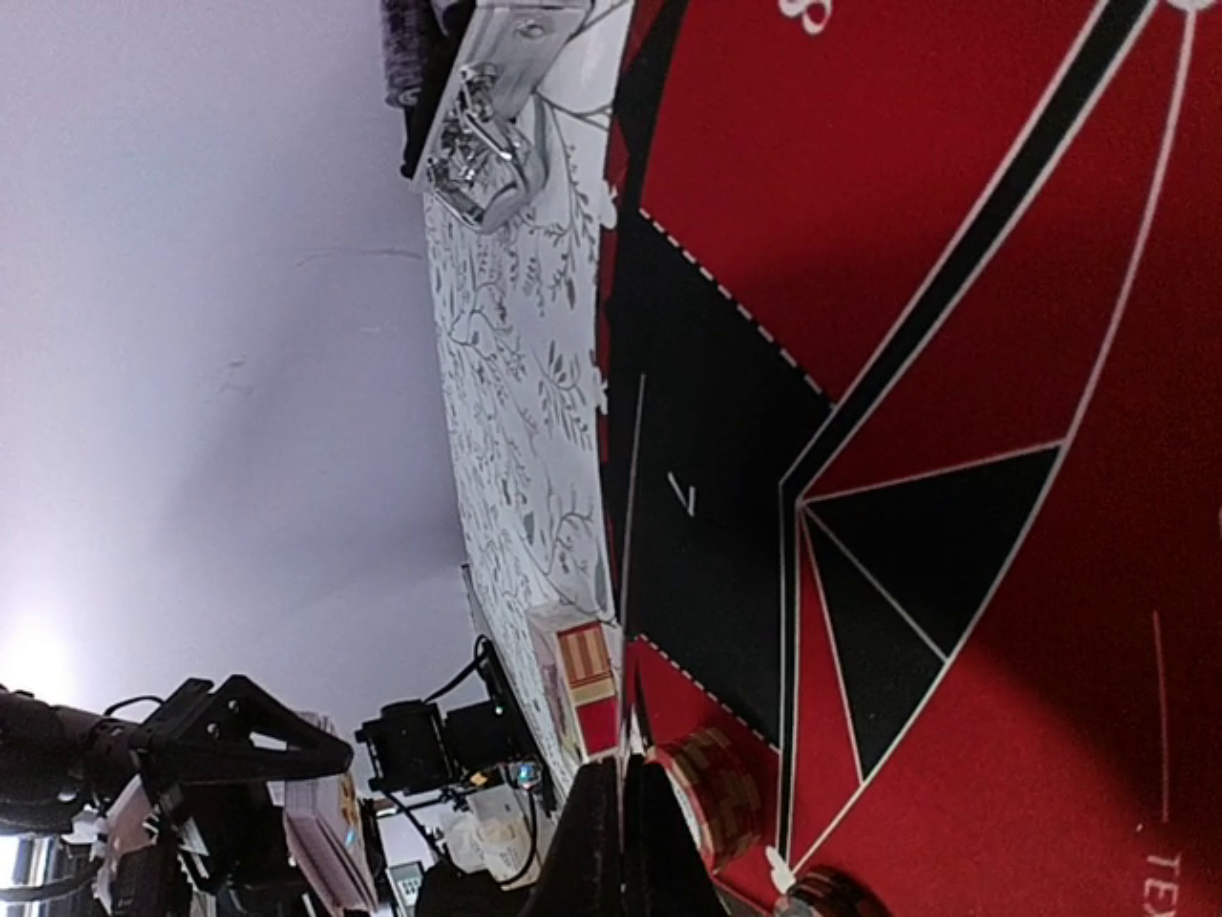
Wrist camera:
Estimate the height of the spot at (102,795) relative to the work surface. 26.4 centimetres
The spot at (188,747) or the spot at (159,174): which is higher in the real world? The spot at (159,174)
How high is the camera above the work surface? 7.1 centimetres
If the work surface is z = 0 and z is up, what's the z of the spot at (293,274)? 12.7 centimetres
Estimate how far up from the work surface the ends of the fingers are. 4.8 centimetres
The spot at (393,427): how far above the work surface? 5.1 centimetres
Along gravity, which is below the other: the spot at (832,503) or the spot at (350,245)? The spot at (832,503)
